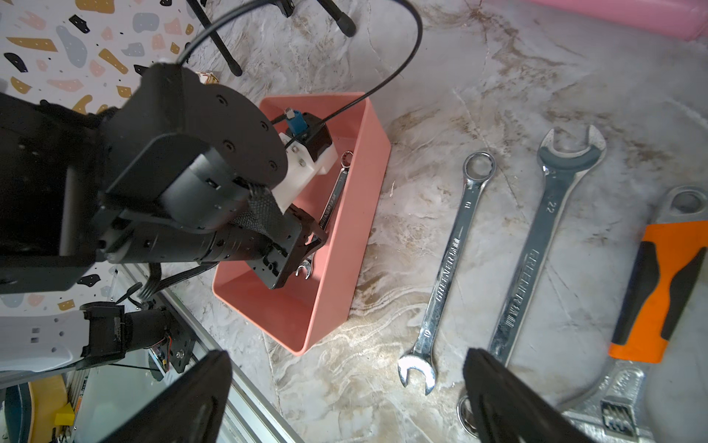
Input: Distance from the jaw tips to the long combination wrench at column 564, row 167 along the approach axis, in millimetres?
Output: 143 mm.
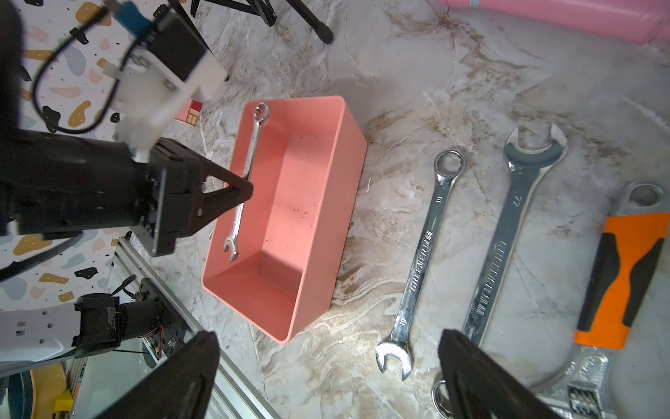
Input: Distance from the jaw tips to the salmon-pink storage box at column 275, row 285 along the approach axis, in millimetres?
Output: 195 mm.
